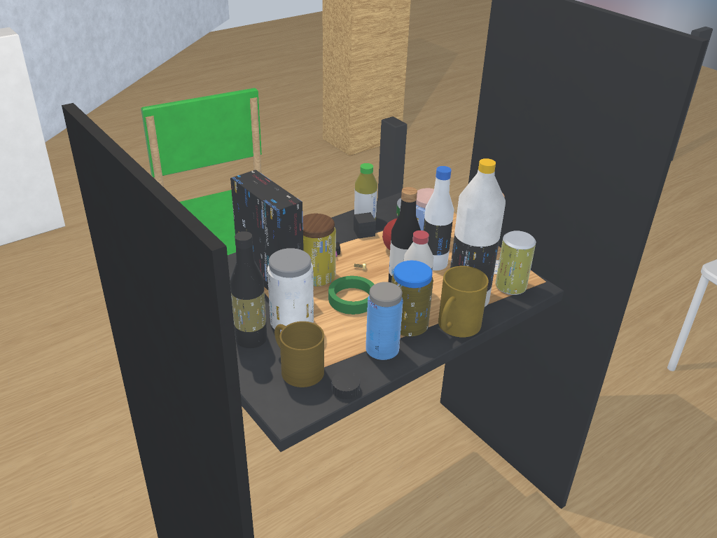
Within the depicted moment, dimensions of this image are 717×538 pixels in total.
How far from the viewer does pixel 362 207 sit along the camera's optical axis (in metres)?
1.691

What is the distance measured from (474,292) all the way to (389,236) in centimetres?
31.1

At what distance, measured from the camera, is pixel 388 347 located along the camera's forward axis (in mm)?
1316

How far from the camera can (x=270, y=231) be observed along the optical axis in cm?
139.9

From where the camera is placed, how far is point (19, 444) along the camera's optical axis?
7.665ft

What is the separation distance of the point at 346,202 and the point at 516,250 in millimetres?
2259

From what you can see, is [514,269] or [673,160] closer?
[514,269]

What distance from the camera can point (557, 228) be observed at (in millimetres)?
1820

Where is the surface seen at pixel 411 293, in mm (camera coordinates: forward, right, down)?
(1327, 97, 44)

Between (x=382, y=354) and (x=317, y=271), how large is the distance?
25.8 cm

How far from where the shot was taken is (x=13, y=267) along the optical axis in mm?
3127

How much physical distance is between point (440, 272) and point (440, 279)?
0.92 inches

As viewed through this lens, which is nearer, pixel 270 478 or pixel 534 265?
pixel 534 265

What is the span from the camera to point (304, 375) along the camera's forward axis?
1261mm

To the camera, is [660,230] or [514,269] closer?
[514,269]

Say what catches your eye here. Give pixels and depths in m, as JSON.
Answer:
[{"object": "mug", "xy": [301, 361], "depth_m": 1.241}, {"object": "bottle", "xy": [365, 191], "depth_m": 1.665}]

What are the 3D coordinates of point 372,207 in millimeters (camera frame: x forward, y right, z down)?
(1696, 32, -144)

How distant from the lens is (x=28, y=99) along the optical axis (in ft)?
9.916
